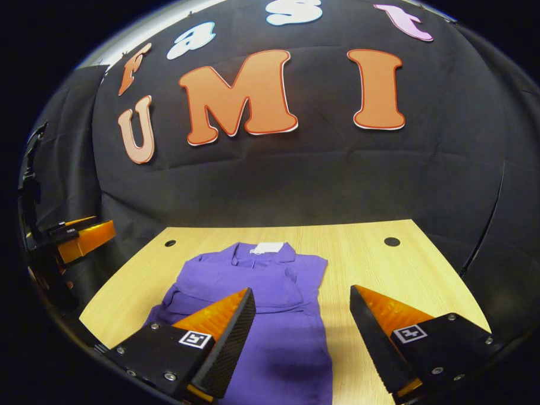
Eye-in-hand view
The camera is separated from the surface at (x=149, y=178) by 70 cm.
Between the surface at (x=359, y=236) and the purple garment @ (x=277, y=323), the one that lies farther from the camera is the surface at (x=359, y=236).
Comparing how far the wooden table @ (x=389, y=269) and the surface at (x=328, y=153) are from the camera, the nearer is the wooden table @ (x=389, y=269).
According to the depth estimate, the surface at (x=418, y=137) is 42 cm from the camera.
